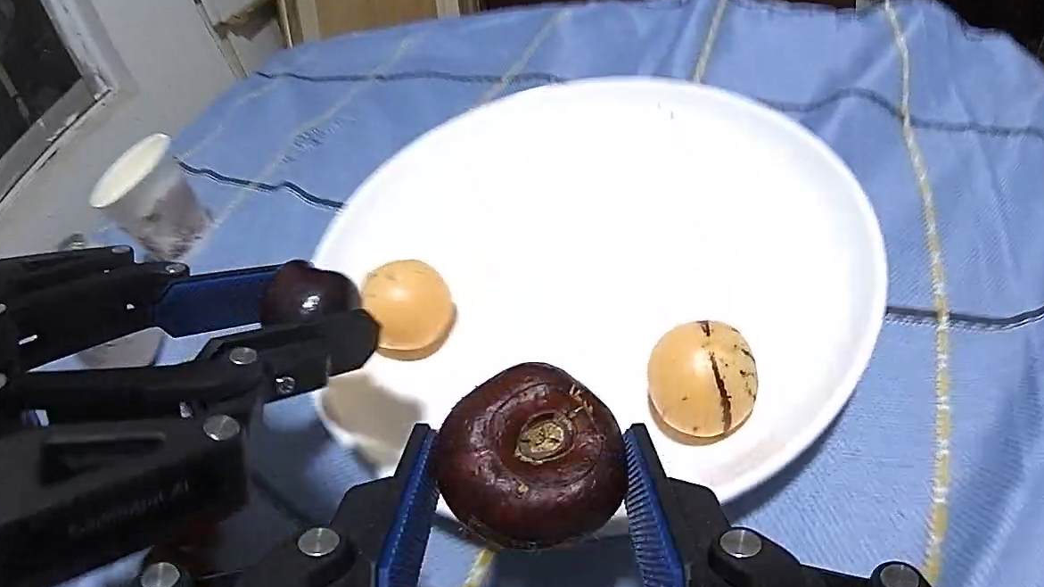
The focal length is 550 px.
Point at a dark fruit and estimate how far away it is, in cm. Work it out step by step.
Position in the image: (530, 467)
Edge pixels: (454, 513), (609, 410)
Apparent size = √((609 − 454)² + (513 − 410)²) = 186 px
Actual size ≈ 4.0 cm
Distance = focal length × actual size / apparent size = 550 × 4.0 / 186 = 11.8 cm
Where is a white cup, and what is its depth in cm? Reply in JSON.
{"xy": [139, 193], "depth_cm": 29.4}
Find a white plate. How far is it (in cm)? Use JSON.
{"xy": [585, 218], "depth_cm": 28.1}
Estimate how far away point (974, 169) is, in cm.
24.5
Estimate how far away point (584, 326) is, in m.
0.238
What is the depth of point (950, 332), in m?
0.192
